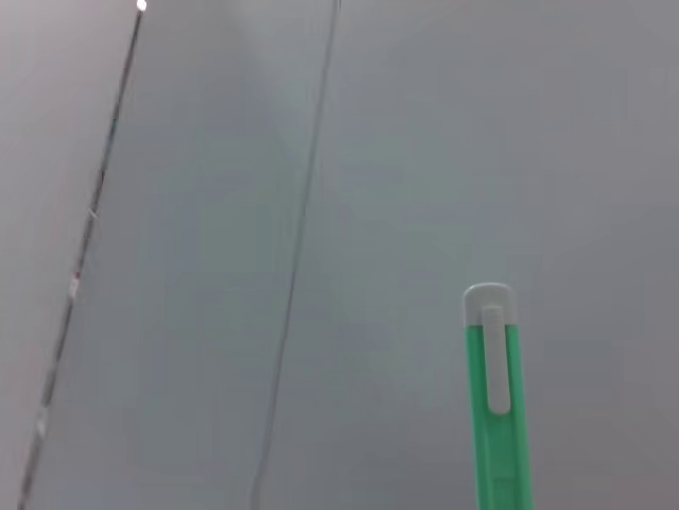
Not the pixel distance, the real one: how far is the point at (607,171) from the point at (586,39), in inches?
4.1
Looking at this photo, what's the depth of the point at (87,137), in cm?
80.7
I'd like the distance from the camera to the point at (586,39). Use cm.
46.3
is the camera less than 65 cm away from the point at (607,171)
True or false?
True.
